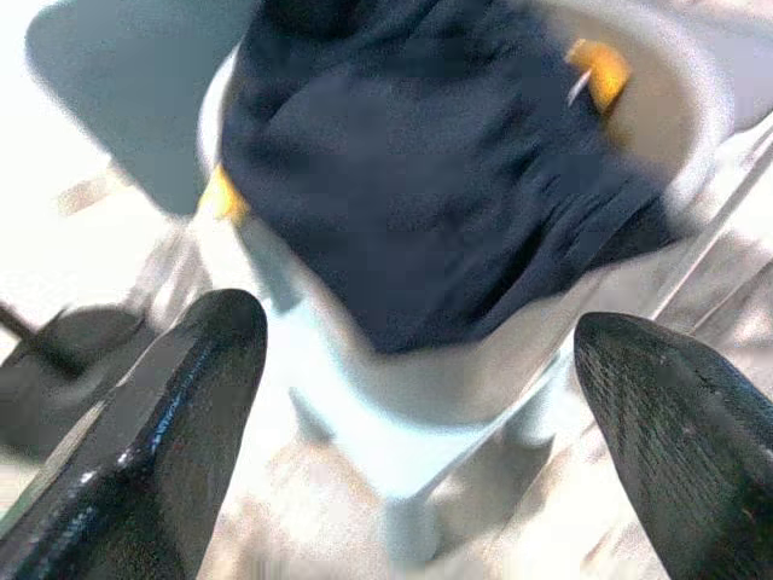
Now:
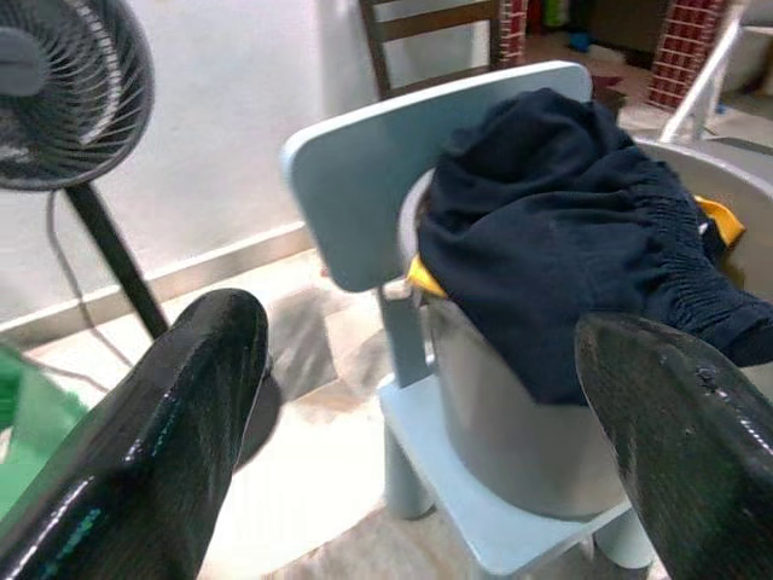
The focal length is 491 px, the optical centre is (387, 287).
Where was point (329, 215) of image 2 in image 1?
[116, 119]
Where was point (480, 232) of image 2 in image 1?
[288, 116]
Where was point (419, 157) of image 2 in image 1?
[229, 23]
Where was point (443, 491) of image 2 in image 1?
[339, 421]
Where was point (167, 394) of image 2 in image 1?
on the gripper
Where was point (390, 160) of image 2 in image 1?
[187, 30]
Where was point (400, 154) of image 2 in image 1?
[199, 20]
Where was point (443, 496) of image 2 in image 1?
[340, 426]
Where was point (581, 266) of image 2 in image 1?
[425, 147]
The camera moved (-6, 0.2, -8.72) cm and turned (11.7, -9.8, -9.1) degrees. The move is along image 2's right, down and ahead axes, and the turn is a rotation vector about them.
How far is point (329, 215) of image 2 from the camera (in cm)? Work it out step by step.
Match in image 1: (116, 119)
Lens distortion: small
Without the rotation = (116, 119) rotated by (-11.7, 9.8, 9.1) degrees = (246, 203)
Shift in x = 246 - 329 = -83 px
Pixels from centre = 246 - 387 = -141 px
Depth = (focal length * move right - pixels from centre * move ahead) / shift = (491 * (-6) - (-141) * (-8.72)) / (-83) = (-2946 - 1229.52) / (-83) = -4175.52 / (-83) = 50.3 cm
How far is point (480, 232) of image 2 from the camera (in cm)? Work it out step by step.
Match in image 1: (288, 116)
Lens distortion: small
Without the rotation = (288, 116) rotated by (-11.7, 9.8, 9.1) degrees = (395, 218)
Shift in x = 395 - 480 = -85 px
Pixels from centre = 395 - 387 = 8 px
Depth = (focal length * move right - pixels from centre * move ahead) / shift = (491 * (-6) - 8 * (-8.72)) / (-85) = (-2946 - (-69.76)) / (-85) = -2876.24 / (-85) = 33.8 cm
